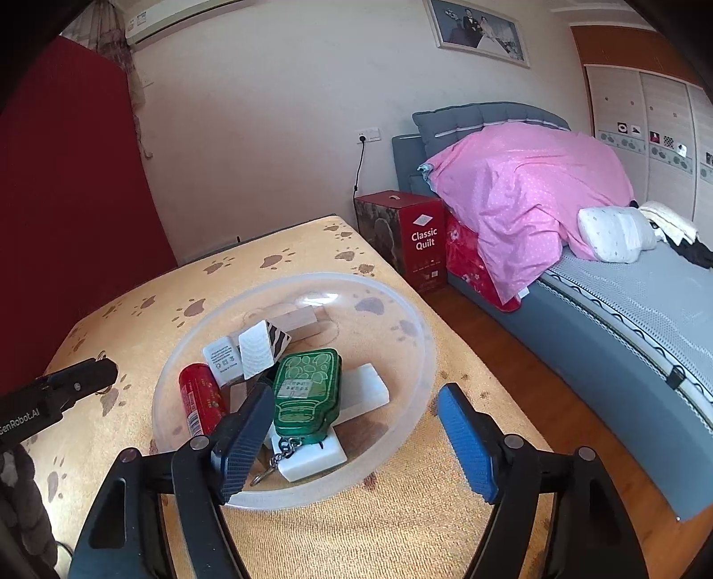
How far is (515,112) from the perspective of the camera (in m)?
1.384

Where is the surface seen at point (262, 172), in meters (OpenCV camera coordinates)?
(-0.571, -0.846, 1.413)

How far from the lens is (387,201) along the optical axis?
4.481ft

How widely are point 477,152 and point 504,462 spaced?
151.4 centimetres

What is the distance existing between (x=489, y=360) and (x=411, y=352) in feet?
3.182

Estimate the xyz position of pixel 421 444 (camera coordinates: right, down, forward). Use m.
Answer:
(0.039, 0.080, 0.153)

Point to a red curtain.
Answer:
(67, 178)

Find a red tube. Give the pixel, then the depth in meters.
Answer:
[198, 396], 0.172 meters

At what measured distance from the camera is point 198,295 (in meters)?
0.372

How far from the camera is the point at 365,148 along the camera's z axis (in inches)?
59.42

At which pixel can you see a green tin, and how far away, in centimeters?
(307,389), 15.6 centimeters

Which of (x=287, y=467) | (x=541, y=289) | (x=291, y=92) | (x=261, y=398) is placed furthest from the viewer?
(x=291, y=92)

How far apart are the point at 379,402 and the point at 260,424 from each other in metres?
0.103

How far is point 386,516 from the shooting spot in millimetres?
120

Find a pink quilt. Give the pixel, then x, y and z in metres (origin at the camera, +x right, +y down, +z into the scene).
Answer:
[526,187], at (0.625, -0.475, 0.806)

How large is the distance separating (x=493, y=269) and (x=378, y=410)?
109.0 cm

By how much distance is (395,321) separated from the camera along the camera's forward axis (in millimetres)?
250

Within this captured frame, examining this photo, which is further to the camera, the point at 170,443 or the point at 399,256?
the point at 399,256

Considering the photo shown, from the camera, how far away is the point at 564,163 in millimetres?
831

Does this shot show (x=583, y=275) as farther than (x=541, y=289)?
No

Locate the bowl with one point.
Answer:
(401, 311)

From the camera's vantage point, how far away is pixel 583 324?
70.2 cm
